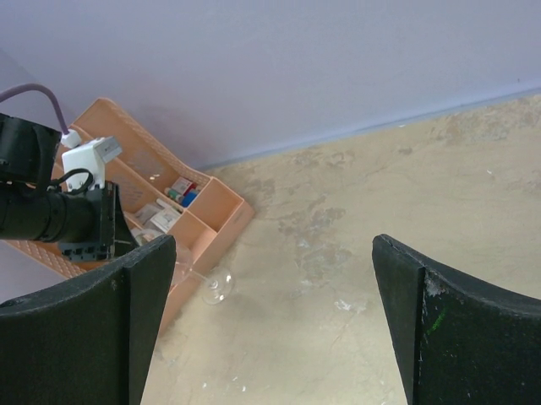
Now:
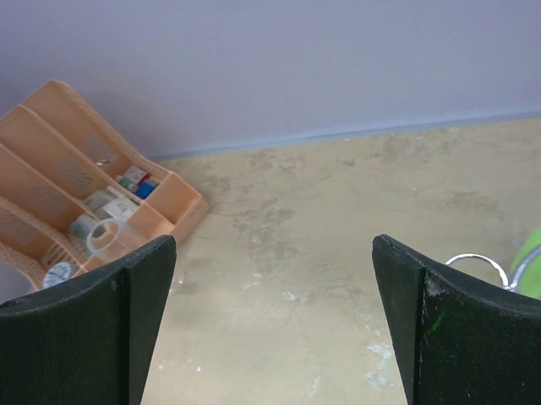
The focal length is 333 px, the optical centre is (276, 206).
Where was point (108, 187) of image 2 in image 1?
[157, 200]
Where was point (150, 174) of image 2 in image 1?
[195, 183]
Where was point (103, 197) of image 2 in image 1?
[152, 210]
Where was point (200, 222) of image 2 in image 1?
[245, 228]
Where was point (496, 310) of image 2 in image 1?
on the gripper
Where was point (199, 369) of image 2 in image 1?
[244, 388]
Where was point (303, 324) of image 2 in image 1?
[361, 338]
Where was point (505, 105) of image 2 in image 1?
out of view
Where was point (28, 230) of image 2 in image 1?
hidden
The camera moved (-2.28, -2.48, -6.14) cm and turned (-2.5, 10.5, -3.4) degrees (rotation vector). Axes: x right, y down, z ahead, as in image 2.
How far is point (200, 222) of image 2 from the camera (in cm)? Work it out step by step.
In image 1: (245, 228)
Lens distortion: small
Corrected for the turn = (245, 228) rotated by (2.5, -10.5, 3.4) degrees = (181, 210)
Shift in x = 181 - 200 = -19 px
Pixels from centre = 181 - 276 = -95 px
Depth = (focal length · move right - pixels from centre · move ahead) / shift = (333 · (-2.28) - (-95) · (-6.14)) / (-19) = (-759.24 - 583.3) / (-19) = -1342.54 / (-19) = 70.7 cm
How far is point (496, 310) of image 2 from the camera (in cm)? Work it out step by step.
In image 1: it moves with the camera, so can't triangulate
Depth by eye ≈ 6.6 cm
